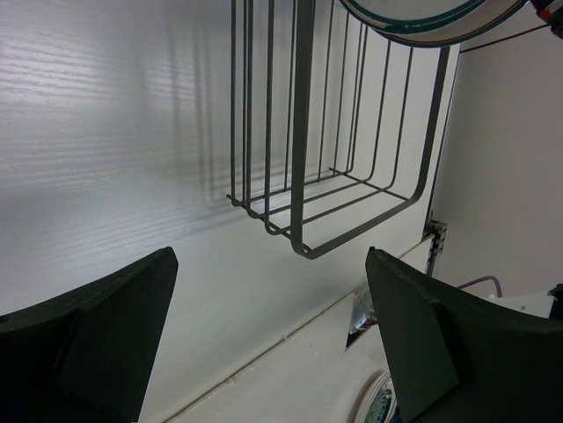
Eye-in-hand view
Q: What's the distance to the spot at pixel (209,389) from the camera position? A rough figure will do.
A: 39 centimetres
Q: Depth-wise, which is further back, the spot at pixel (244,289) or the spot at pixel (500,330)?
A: The spot at pixel (244,289)
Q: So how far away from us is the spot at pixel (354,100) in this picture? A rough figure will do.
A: 46 centimetres
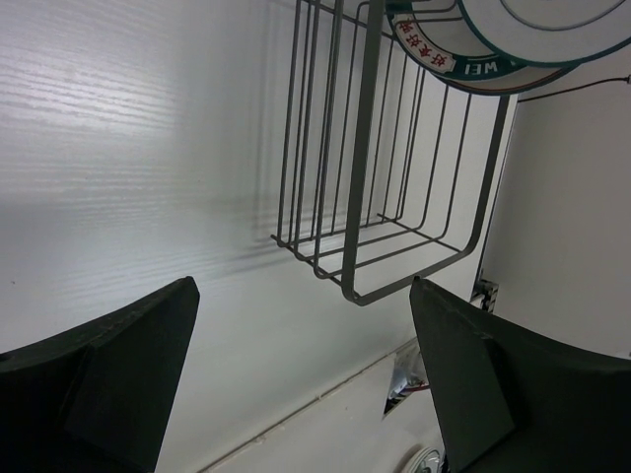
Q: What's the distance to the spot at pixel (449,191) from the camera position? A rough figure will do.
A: 63 centimetres
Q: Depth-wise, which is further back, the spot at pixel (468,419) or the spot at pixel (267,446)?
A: The spot at pixel (267,446)
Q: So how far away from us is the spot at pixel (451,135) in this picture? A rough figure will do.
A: 58 centimetres
